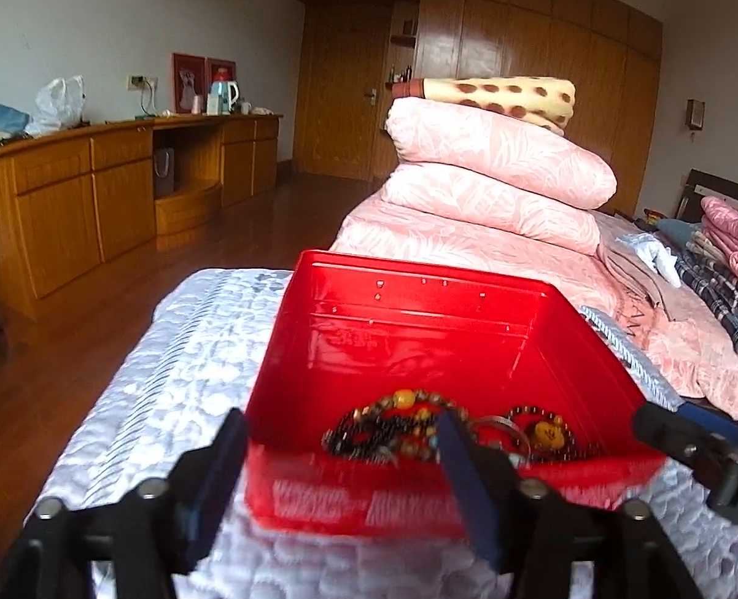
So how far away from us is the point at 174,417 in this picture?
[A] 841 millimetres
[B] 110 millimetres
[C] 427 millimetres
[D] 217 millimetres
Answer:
[D] 217 millimetres
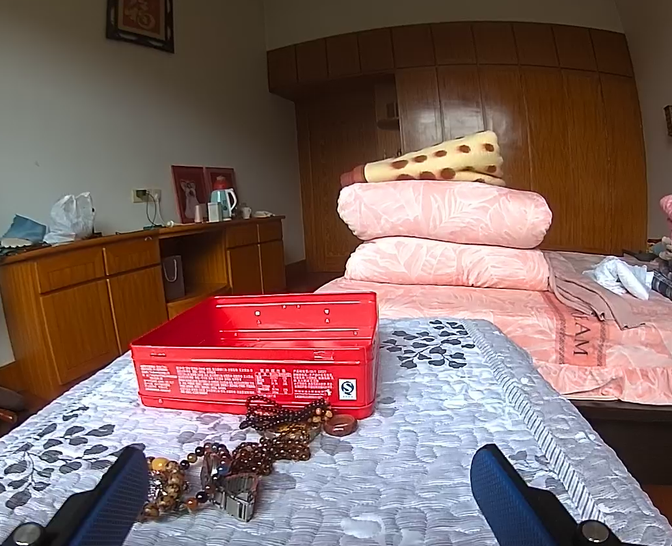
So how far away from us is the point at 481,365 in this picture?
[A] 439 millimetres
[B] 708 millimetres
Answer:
[A] 439 millimetres
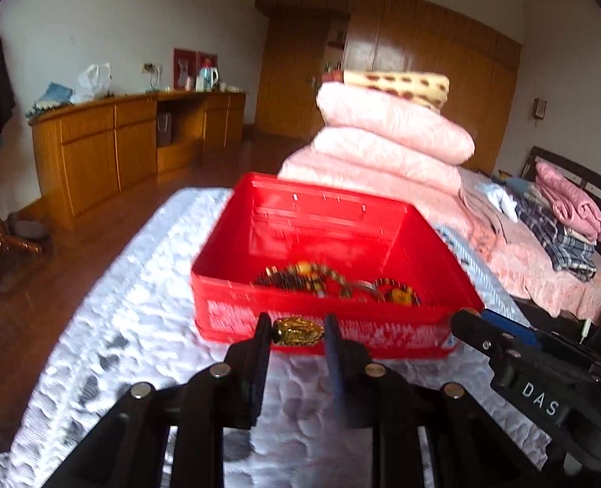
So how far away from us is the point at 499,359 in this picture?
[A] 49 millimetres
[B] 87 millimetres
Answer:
[B] 87 millimetres
